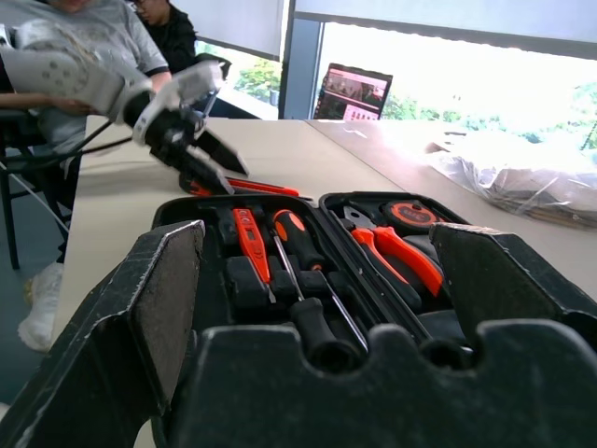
which of pixel (172, 378) and pixel (381, 148) does the camera see from farther away
Pixel (381, 148)
Which is farther out, pixel (344, 252) or pixel (156, 364)?
Pixel (344, 252)
Looking at this photo, what's the depth of pixel (235, 243) in centimeters? A rough figure will do.
Around 30cm
distance from pixel (235, 243) to pixel (152, 100) in centimeters? A rough figure will do.
Around 18cm
